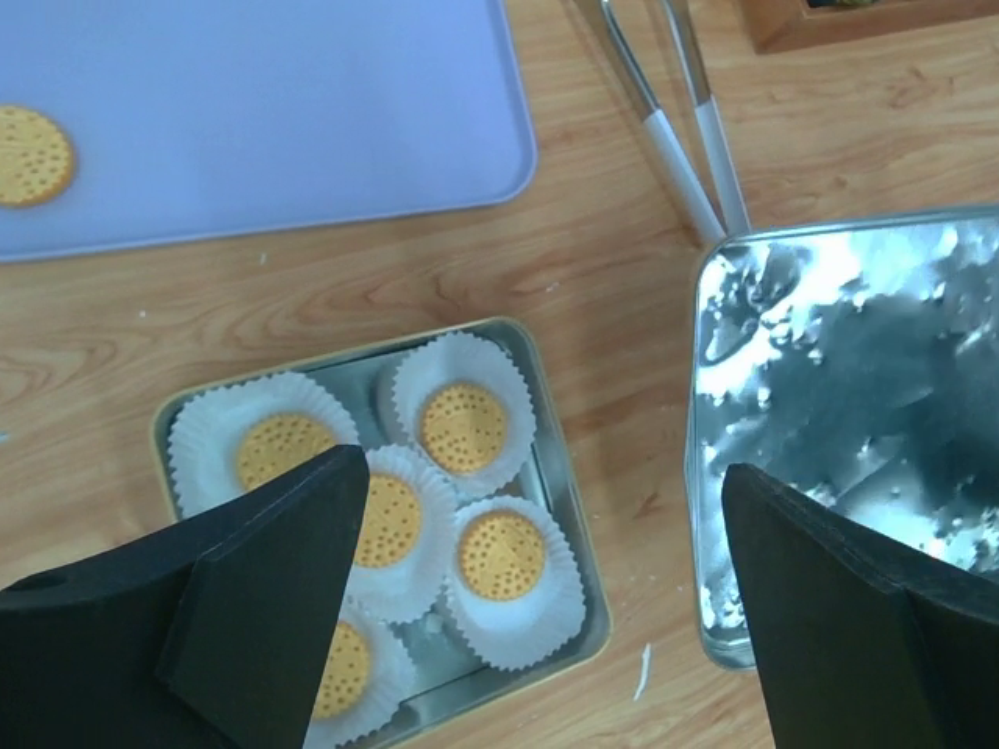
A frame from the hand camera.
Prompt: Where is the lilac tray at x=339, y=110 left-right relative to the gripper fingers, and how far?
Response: left by 0.120 metres

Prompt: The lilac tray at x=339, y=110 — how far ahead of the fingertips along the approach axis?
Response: approx. 0.275 metres

